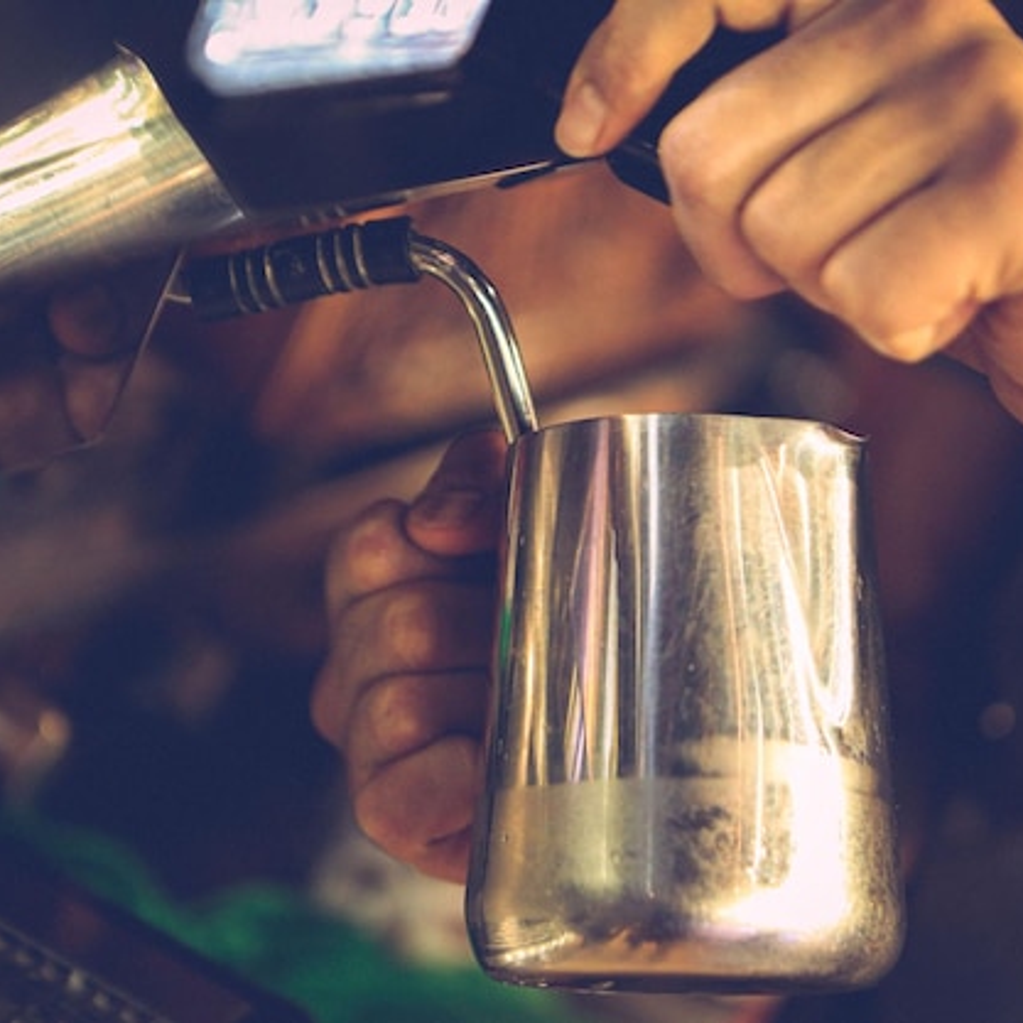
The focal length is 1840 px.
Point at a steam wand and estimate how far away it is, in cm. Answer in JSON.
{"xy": [361, 273], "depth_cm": 39.0}
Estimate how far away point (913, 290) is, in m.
0.355
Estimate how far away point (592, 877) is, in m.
0.329
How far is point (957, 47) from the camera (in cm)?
37.3
